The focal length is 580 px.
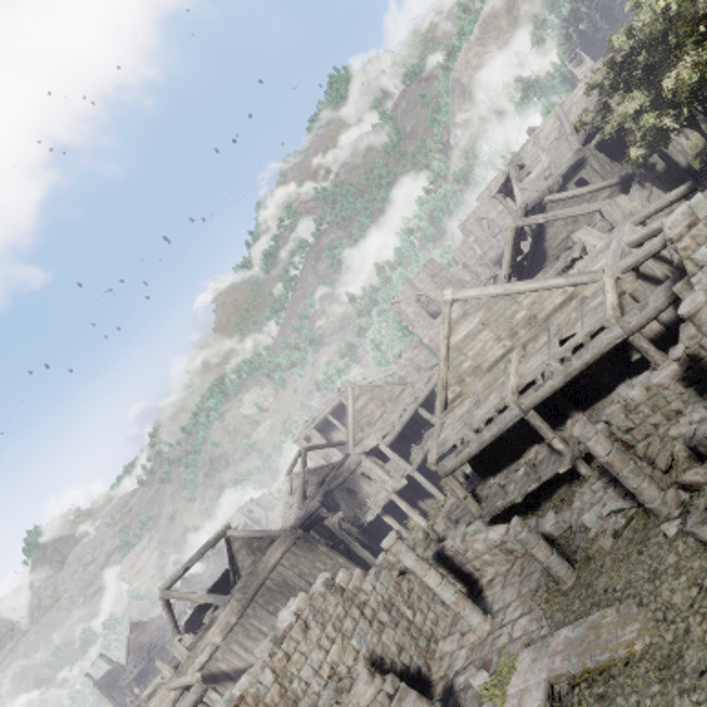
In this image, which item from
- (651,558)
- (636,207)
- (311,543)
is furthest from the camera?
(311,543)

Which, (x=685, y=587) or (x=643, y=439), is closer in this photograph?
(x=685, y=587)

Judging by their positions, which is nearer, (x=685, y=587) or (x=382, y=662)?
(x=685, y=587)

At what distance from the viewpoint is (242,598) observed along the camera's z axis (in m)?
28.5

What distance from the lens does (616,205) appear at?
2177 centimetres

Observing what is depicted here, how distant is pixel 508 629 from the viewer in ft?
50.3

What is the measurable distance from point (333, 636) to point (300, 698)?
6.33 ft

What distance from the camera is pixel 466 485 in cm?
2481

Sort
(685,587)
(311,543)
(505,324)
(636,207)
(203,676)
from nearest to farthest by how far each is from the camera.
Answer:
(685,587) < (505,324) < (636,207) < (203,676) < (311,543)

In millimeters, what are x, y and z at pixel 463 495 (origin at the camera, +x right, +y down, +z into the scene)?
(4112, 5303, 20942)

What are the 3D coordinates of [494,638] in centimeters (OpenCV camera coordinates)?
(400, 807, 1564)

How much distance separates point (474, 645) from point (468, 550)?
10.4 feet

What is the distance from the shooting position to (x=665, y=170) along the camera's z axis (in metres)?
34.5

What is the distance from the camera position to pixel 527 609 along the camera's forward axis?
15301mm

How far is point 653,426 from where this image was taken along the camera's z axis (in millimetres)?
14156

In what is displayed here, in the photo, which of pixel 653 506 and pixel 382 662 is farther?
pixel 382 662

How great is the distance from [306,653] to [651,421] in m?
11.2

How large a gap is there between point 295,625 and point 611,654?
8820 millimetres

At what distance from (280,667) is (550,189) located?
28.4 meters

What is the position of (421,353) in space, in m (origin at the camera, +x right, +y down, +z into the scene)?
(6.88, 0.15, 56.99)

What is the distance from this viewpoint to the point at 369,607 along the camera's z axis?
58.0 feet

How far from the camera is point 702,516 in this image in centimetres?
1057

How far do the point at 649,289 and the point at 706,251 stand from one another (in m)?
5.20
